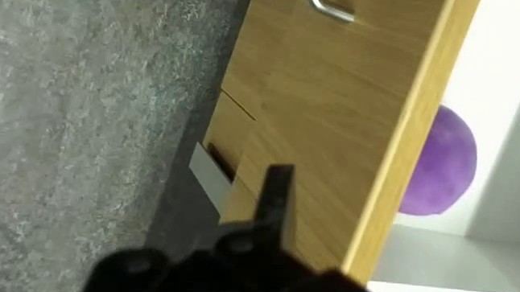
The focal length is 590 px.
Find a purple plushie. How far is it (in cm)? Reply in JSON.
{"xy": [443, 171], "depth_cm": 36.9}
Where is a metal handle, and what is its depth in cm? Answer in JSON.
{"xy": [325, 6], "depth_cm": 34.4}
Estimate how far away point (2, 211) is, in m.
0.993
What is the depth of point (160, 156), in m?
1.089
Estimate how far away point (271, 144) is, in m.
0.376
